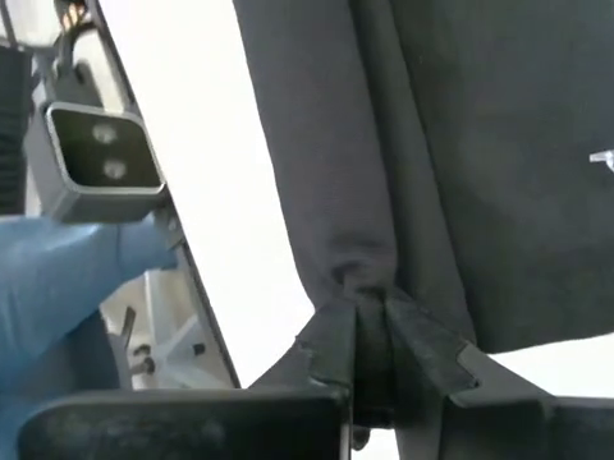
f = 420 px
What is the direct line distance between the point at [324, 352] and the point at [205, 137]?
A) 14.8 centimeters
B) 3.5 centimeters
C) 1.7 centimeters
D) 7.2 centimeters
A
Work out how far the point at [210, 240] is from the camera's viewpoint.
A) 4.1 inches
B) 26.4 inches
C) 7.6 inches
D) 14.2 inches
C
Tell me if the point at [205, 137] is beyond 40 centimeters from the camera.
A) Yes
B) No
B
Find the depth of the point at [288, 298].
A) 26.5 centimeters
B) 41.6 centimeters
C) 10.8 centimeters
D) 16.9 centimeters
D
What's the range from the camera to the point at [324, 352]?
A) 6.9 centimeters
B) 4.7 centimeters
A
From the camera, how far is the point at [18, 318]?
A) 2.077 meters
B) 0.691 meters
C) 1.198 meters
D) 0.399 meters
B
